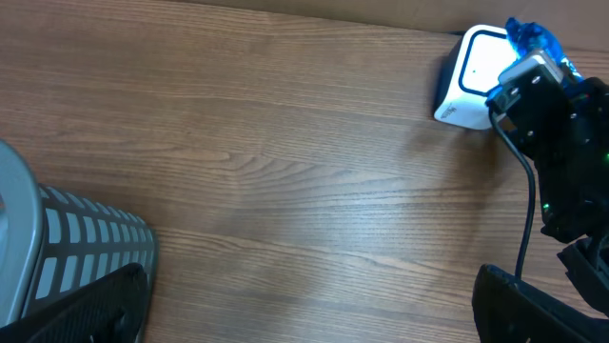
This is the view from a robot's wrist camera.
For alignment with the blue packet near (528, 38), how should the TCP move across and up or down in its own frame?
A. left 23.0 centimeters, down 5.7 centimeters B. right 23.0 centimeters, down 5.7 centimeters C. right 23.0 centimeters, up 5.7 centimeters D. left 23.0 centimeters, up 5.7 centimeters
C
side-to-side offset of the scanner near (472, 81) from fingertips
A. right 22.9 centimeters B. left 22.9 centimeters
A
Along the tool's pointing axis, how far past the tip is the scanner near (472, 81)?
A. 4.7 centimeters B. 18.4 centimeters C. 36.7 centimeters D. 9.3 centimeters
C
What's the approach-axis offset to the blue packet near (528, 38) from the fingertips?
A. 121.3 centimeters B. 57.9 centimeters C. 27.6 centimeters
C
